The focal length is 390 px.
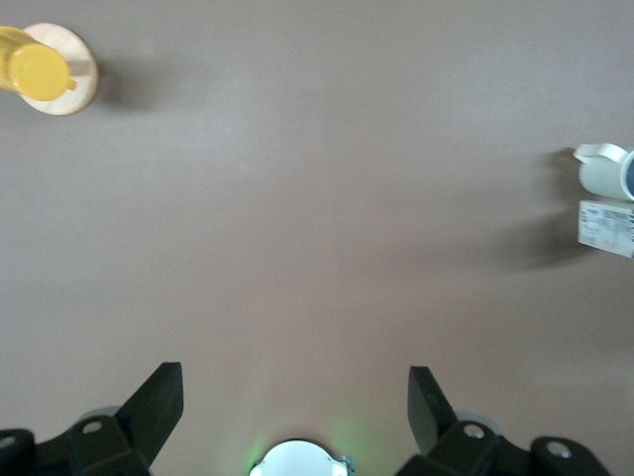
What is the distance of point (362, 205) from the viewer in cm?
63.4

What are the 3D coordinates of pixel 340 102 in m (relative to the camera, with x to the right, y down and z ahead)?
(0.032, -0.218, 0.599)

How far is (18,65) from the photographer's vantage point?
0.440m

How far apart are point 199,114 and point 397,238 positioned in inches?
14.89

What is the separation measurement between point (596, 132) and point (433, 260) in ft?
1.059

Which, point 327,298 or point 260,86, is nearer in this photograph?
point 260,86

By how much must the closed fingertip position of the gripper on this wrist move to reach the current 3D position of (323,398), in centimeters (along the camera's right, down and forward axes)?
(1.7, 22.8, 55.0)

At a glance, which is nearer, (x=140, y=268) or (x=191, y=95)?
(x=191, y=95)

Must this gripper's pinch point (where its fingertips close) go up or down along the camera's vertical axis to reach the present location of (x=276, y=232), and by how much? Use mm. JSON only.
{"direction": "up", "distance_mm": 79}

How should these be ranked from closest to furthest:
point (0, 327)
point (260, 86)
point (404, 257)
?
point (260, 86)
point (404, 257)
point (0, 327)

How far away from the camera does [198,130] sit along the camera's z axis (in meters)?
0.612

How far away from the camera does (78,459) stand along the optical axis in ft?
0.298

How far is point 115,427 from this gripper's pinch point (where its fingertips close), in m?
0.076

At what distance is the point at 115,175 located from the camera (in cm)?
63.1

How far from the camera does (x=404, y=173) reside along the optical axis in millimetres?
621

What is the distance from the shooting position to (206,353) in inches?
27.51

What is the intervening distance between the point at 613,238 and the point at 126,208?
767 millimetres

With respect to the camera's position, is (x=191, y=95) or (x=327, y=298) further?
(x=327, y=298)

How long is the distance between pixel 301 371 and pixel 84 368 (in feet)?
1.331

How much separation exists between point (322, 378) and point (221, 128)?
470 millimetres

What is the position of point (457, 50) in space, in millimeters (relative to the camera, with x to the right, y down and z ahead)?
(208, -292, 579)

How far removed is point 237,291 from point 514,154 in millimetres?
513

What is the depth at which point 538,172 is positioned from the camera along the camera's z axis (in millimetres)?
616

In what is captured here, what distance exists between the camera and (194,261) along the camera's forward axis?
66.1cm

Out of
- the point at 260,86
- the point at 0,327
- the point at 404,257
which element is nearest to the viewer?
the point at 260,86

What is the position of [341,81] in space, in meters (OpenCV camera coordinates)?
(0.033, -0.248, 0.592)

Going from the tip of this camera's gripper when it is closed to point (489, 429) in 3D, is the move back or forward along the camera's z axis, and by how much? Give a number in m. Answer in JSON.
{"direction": "back", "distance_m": 0.059}
